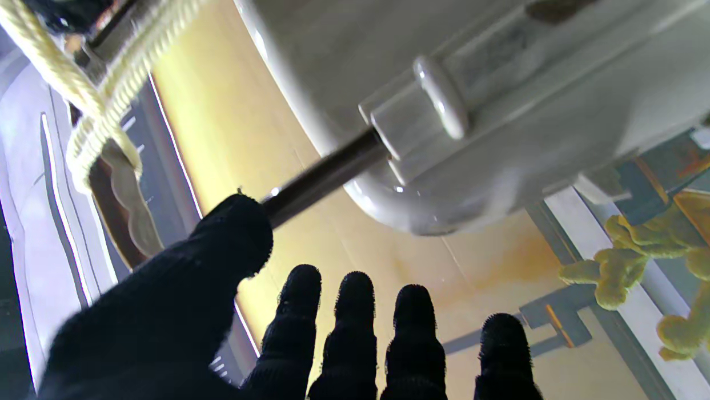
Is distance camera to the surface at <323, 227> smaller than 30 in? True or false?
true

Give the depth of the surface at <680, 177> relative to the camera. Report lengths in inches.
9.5 in

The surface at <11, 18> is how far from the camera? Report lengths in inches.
3.2 in

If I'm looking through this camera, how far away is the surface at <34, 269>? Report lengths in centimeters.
54.3 cm

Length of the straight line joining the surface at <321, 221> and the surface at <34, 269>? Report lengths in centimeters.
59.7 cm

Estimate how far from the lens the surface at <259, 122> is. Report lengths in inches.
15.7 in

